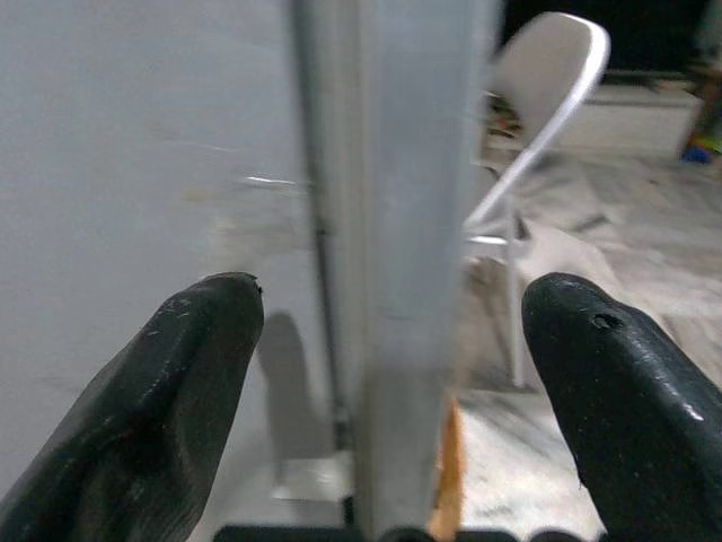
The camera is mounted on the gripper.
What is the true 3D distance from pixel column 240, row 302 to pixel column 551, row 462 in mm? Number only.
988
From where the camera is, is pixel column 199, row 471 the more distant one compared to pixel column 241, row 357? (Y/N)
N
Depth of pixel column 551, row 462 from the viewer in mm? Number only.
917
